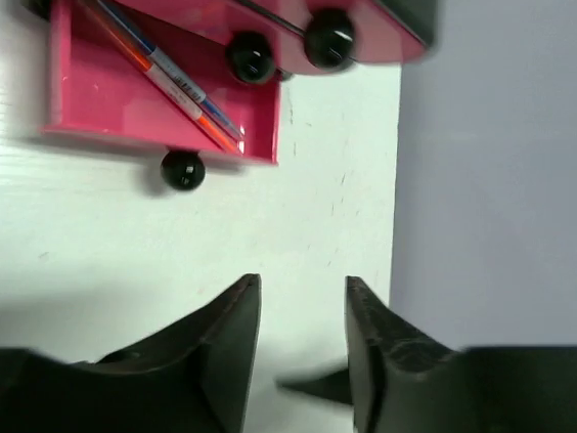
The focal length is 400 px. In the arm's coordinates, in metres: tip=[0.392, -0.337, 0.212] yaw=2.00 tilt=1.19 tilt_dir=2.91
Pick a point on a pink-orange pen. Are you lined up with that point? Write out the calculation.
Pink-orange pen: pixel (126, 46)
Where the gripper would land, going straight down: (57, 255)
Gap right in the picture ~ 0.033 m
Gap up in the picture ~ 0.134 m
Picture right, in the arm's axes = (cos(yaw), sin(yaw)) = (cos(2.00), sin(2.00)) = (-0.416, 0.909)
Picture up, in the arm's axes = (-sin(yaw), cos(yaw)) = (-0.909, -0.416)
Move = gap right * picture right + gap up * picture up = 0.033 * (-0.416, 0.909) + 0.134 * (-0.909, -0.416) = (-0.136, -0.026) m
Target = tip + move = (0.392, -0.337) + (-0.136, -0.026) = (0.256, -0.363) m
Distance to move = sqrt((-0.136)**2 + (-0.026)**2) = 0.138 m
Lined up (within 0.02 m)? 0.138 >= 0.02, so no
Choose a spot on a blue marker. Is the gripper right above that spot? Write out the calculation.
Blue marker: pixel (151, 50)
Where the gripper would land, going straight down: (57, 255)
Gap right in the picture ~ 0.051 m
Gap up in the picture ~ 0.138 m
Picture right, in the arm's axes = (cos(yaw), sin(yaw)) = (cos(2.00), sin(2.00)) = (-0.416, 0.909)
Picture up, in the arm's axes = (-sin(yaw), cos(yaw)) = (-0.909, -0.416)
Move = gap right * picture right + gap up * picture up = 0.051 * (-0.416, 0.909) + 0.138 * (-0.909, -0.416) = (-0.147, -0.011) m
Target = tip + move = (0.392, -0.337) + (-0.147, -0.011) = (0.245, -0.348) m
Distance to move = sqrt((-0.147)**2 + (-0.011)**2) = 0.147 m
Lined up (within 0.02 m)? 0.147 >= 0.02, so no
